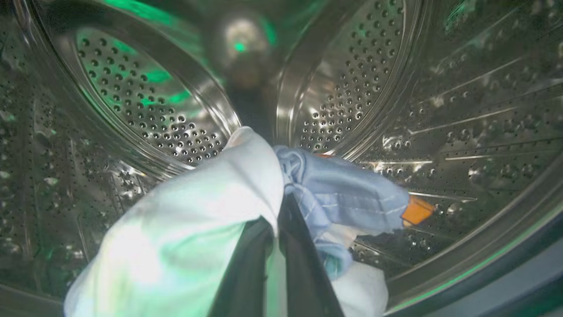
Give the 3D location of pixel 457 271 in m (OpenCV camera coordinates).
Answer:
(0.115, 0.077, 0.132)

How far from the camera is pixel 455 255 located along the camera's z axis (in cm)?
14.1

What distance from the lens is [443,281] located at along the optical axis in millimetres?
135

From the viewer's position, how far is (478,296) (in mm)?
112

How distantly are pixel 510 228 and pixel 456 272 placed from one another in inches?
1.66

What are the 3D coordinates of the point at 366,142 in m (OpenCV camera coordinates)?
(0.134, -0.015, 0.330)

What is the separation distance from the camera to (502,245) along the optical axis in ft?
0.387

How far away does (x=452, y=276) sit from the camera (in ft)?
0.435

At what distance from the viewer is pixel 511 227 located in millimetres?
120

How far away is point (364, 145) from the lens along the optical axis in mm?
332

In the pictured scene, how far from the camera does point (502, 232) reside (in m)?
0.123

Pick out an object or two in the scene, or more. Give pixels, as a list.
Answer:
- white cloth (188, 220)
- light blue garment (342, 197)
